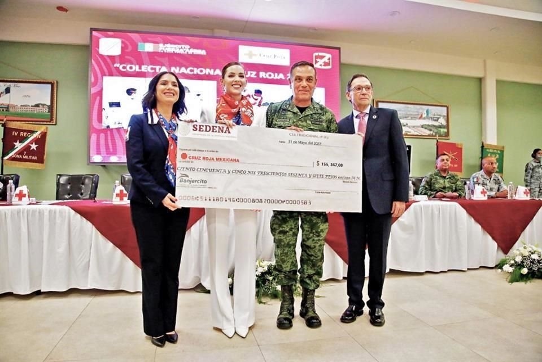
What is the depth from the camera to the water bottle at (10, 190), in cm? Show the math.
Opposite edges: (11, 179), (10, 204)
Real span across the view ≈ 20.0 cm
Apparent span = √((11 - 10)² + (204 - 179)²) = 25 px
Focal length ≈ 330 px
Depth = focal length · real span / apparent span = 330 · 20.0 / 25 = 264.0 cm
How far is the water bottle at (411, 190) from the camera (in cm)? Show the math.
Opposite edges: (411, 180), (410, 200)
Real span across the view ≈ 19.4 cm
Apparent span = √((411 - 410)² + (200 - 180)²) = 20 px
Depth = focal length · real span / apparent span = 330 · 19.4 / 20 = 320.1 cm
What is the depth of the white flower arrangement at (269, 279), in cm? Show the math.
Opposite edges: (263, 260), (265, 303)
Real span across the view ≈ 32.4 cm
Apparent span = √((265 - 263)² + (303 - 260)²) = 43 px
Depth = focal length · real span / apparent span = 330 · 32.4 / 43 = 248.7 cm
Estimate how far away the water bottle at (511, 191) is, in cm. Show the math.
Opposite edges: (511, 181), (511, 199)
Real span across the view ≈ 19.2 cm
Apparent span = 199 - 181 = 18 px
Depth = focal length · real span / apparent span = 330 · 19.2 / 18 = 352.0 cm
